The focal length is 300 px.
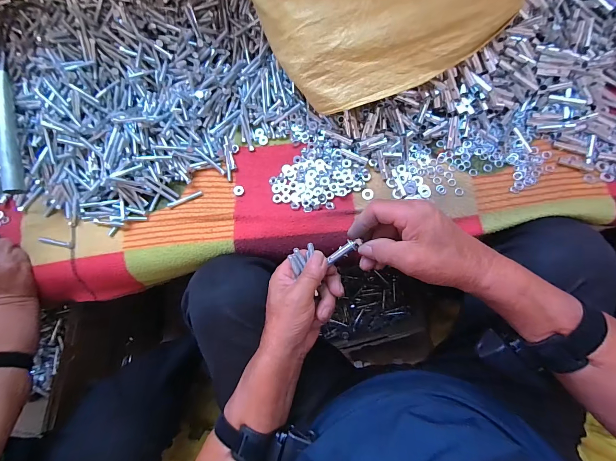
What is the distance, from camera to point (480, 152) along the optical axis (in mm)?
449

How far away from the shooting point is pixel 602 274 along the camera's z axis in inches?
13.96

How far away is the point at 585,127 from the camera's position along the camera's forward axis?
431mm

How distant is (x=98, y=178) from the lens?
0.464 metres

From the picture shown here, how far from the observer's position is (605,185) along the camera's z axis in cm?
42.3

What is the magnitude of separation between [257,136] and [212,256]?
204 mm

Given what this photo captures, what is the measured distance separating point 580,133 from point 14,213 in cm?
88.9

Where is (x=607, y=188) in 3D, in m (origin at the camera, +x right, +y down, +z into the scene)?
(0.416, -0.058, 0.422)

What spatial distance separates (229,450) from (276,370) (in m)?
0.099

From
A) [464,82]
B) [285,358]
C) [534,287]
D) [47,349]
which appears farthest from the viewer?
[47,349]

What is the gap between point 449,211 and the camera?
44.0cm

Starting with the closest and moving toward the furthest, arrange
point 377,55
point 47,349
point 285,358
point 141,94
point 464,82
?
point 285,358 < point 377,55 < point 464,82 < point 141,94 < point 47,349

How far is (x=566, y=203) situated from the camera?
41.3 centimetres

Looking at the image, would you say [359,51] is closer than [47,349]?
Yes

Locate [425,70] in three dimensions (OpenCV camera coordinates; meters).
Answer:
(0.155, -0.212, 0.402)

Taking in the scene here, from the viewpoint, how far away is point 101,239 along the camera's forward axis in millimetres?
482

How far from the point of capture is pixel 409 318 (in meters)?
0.722

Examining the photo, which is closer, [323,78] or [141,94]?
[323,78]

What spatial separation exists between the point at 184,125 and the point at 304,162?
7.69 inches

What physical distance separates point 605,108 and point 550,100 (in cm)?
7.6

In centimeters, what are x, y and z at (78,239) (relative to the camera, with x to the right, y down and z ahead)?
(-37.0, 1.4, 48.8)

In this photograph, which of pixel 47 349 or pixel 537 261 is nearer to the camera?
pixel 537 261

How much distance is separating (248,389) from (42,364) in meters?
0.582
